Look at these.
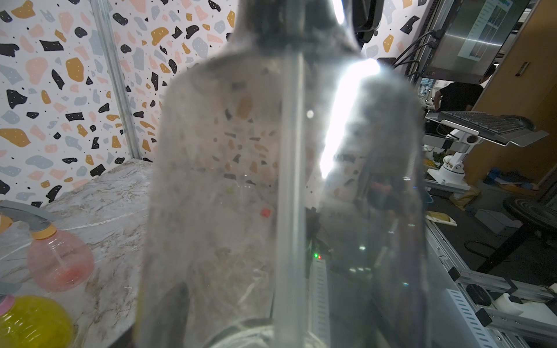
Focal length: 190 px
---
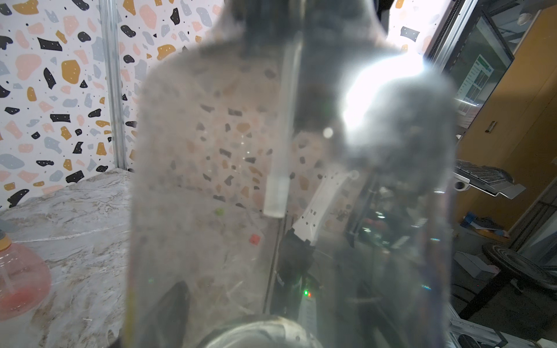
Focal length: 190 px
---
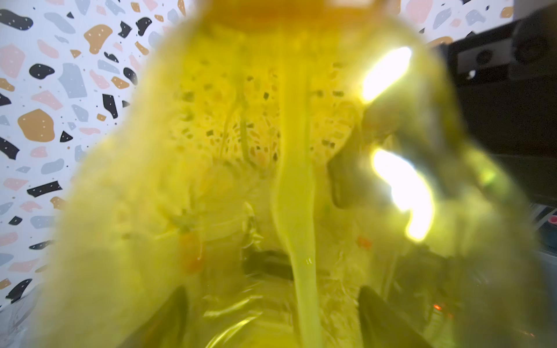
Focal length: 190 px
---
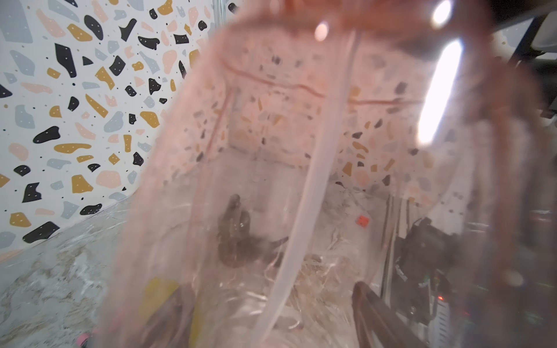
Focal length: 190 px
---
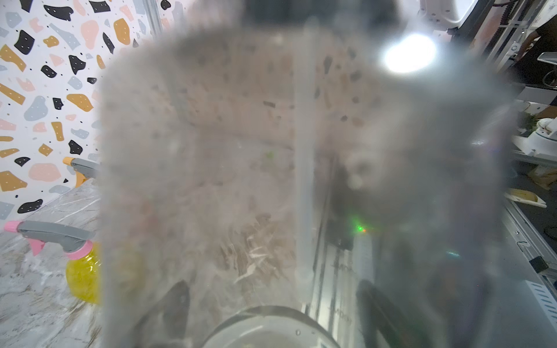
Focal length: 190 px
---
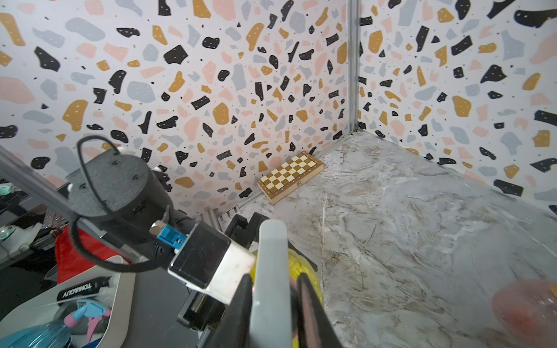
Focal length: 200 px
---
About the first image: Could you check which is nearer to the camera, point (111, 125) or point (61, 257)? point (61, 257)
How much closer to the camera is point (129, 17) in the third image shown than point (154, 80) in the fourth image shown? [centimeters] 9.8 cm
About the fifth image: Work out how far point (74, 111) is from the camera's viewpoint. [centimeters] approximately 56.4 cm
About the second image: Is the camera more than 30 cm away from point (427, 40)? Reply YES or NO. YES
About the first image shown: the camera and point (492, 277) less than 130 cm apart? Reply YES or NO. YES
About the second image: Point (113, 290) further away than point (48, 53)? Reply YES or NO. NO
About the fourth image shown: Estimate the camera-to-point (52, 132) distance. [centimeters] approximately 42.7 cm
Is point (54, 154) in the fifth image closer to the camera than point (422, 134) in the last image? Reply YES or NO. YES
